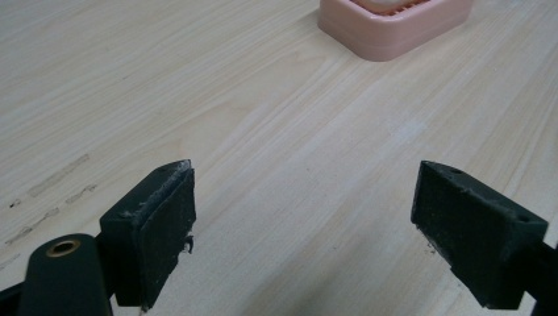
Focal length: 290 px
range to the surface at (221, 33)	26.2 cm
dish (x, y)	(396, 26)
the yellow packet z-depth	not visible
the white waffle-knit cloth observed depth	can't see any white waffle-knit cloth
